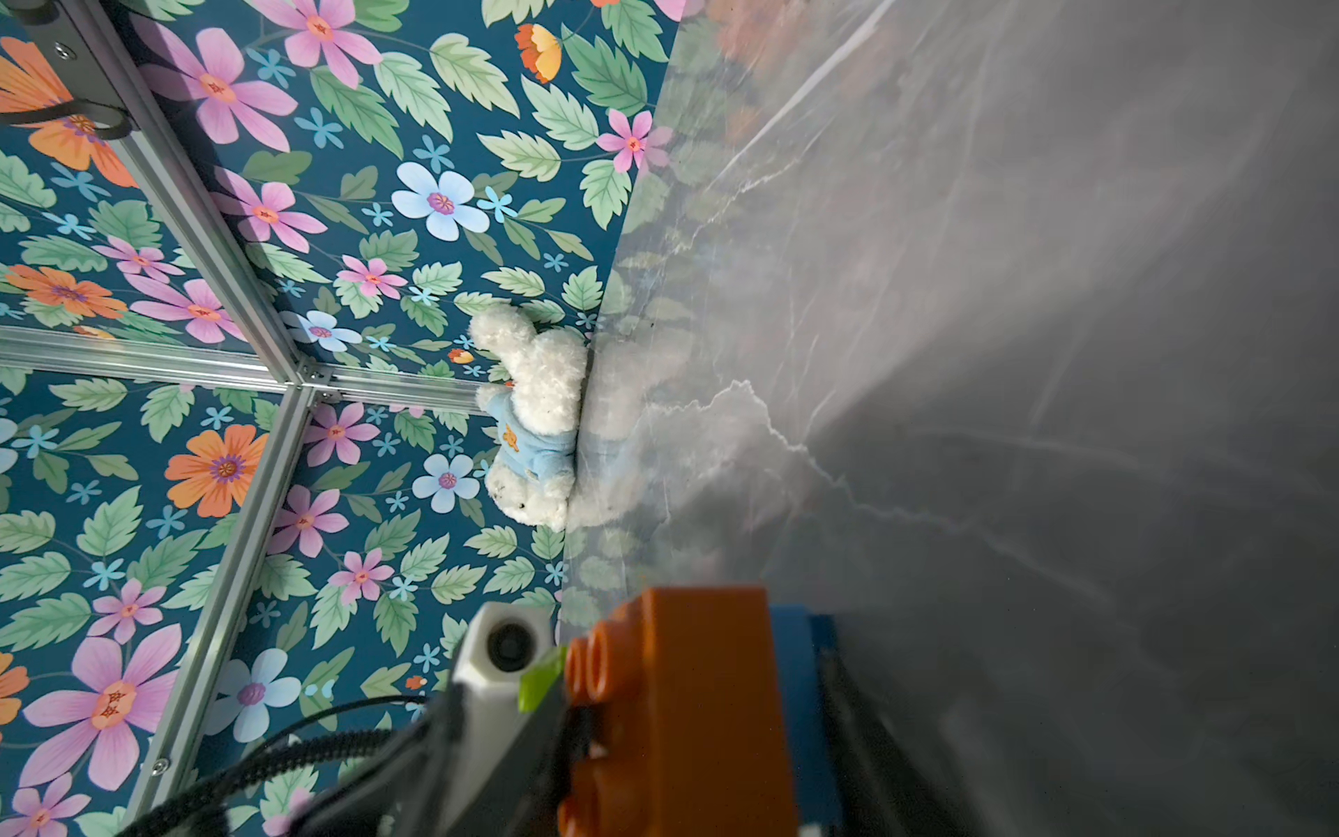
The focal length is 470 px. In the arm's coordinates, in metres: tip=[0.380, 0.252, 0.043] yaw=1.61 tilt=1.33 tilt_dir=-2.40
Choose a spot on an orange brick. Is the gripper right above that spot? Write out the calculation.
Orange brick: at (687, 711)
Spot straight below the gripper: (832, 668)
Error right in the image ~ 0.029 m (as if seen from straight overhead; perspective puts the point's pixel left of the landing spot)
Error up in the image ~ -0.001 m
Image right, in the arm's axes = (cos(yaw), sin(yaw)) = (cos(1.61), sin(1.61)) = (-0.039, 0.999)
Image up, in the arm's axes = (-sin(yaw), cos(yaw)) = (-0.999, -0.039)
Move = error right * image right + error up * image up = 0.029 * (-0.039, 0.999) + (-0.001) * (-0.999, -0.039) = (0.000, 0.029) m
Target = tip + move = (0.380, 0.252) + (0.000, 0.029) = (0.380, 0.281) m
Distance to move = sqrt(0.000**2 + 0.029**2) = 0.029 m
Lined up (within 0.02 m)? 0.029 >= 0.02, so no
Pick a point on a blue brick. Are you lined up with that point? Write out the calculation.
Blue brick: at (804, 688)
Spot straight below the gripper: (832, 668)
Error right in the image ~ 0.017 m (as if seen from straight overhead; perspective puts the point's pixel left of the landing spot)
Error up in the image ~ -0.001 m
Image right, in the arm's axes = (cos(yaw), sin(yaw)) = (cos(1.61), sin(1.61)) = (-0.039, 0.999)
Image up, in the arm's axes = (-sin(yaw), cos(yaw)) = (-0.999, -0.039)
Move = error right * image right + error up * image up = 0.017 * (-0.039, 0.999) + (-0.001) * (-0.999, -0.039) = (0.000, 0.017) m
Target = tip + move = (0.380, 0.252) + (0.000, 0.017) = (0.380, 0.269) m
Distance to move = sqrt(0.000**2 + 0.017**2) = 0.017 m
Lined up (within 0.02 m)? 0.017 < 0.02, so yes
